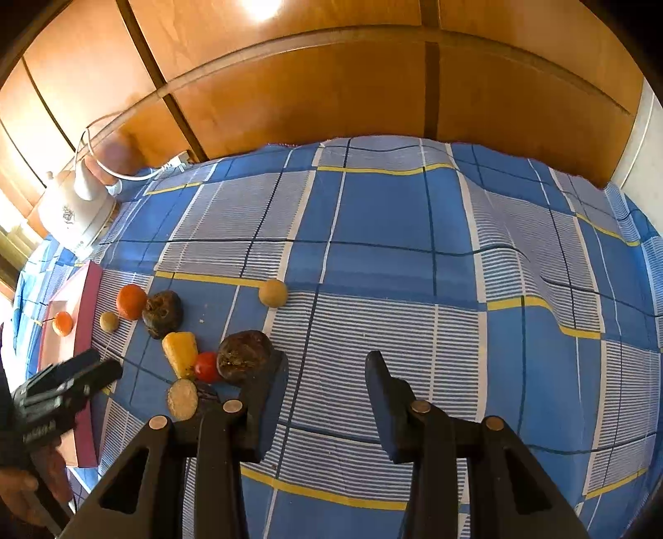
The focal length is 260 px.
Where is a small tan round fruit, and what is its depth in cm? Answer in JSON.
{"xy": [272, 292], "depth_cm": 20.1}
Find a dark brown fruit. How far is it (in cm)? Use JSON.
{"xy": [245, 352], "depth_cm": 17.1}
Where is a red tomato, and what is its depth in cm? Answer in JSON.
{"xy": [206, 371], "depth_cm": 17.3}
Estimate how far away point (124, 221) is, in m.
0.344
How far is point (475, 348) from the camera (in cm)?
16.5
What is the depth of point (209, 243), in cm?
26.1
